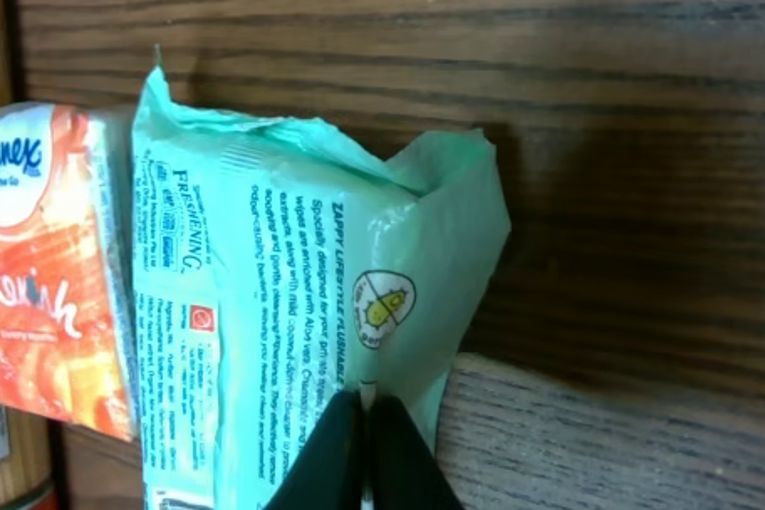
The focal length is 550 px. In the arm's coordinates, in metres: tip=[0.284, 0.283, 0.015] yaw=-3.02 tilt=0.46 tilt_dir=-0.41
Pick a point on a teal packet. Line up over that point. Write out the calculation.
Teal packet: at (316, 255)
Spot straight below the gripper: (415, 365)
Offset right in the image ≈ -0.008 m
Offset up in the image ≈ 0.030 m
Image right, in the arm's axes = (cos(yaw), sin(yaw)) = (cos(-3.02), sin(-3.02)) = (-0.993, -0.121)
Image up, in the arm's axes = (-sin(yaw), cos(yaw)) = (0.121, -0.993)
Move = offset right * image right + offset up * image up = -0.008 * (-0.993, -0.121) + 0.030 * (0.121, -0.993) = (0.012, -0.029) m
Target = tip + move = (0.284, 0.283) + (0.012, -0.029) = (0.296, 0.254) m
Distance to move = sqrt(0.012^2 + (-0.029)^2) = 0.031 m
Already lined up (within 0.02 m)? 0.031 >= 0.02, so no
